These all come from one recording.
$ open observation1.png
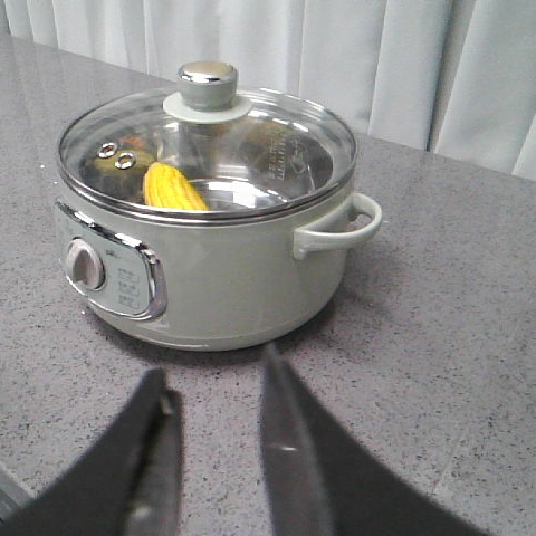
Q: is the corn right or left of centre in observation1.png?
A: left
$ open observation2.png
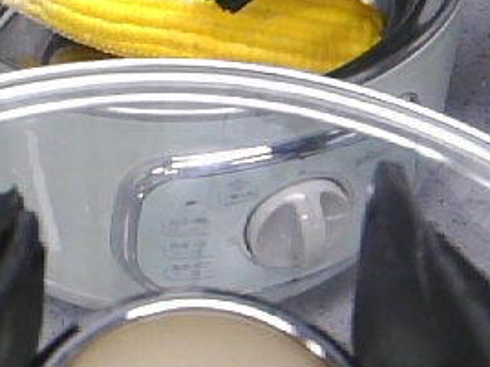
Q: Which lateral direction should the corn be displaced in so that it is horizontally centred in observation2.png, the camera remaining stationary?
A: right
